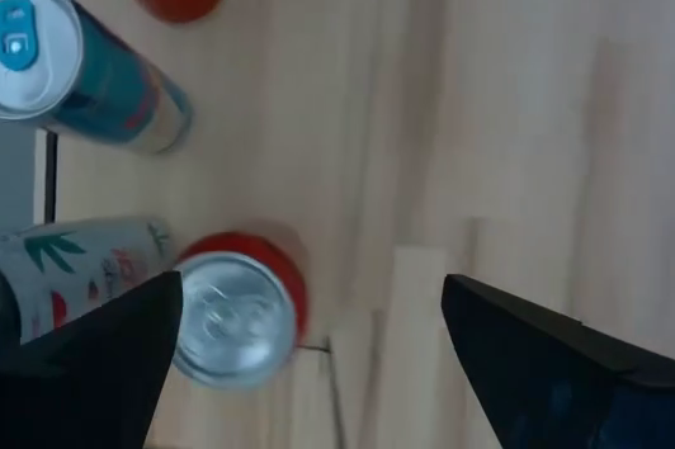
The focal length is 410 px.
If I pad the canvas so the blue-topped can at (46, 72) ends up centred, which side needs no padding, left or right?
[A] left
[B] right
B
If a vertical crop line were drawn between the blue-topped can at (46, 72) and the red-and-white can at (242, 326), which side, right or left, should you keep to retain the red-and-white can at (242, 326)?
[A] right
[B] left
A
